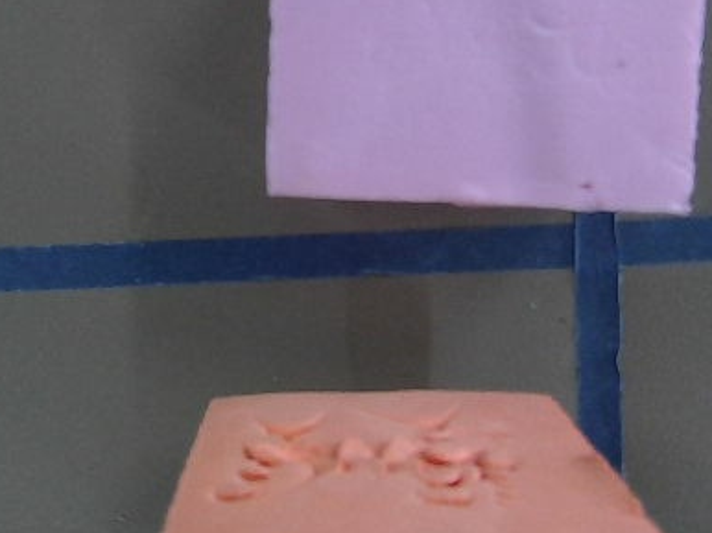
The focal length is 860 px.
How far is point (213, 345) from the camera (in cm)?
18.7
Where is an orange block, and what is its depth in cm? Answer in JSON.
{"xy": [406, 508], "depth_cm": 11.3}
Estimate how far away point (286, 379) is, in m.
0.188
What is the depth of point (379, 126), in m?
0.124
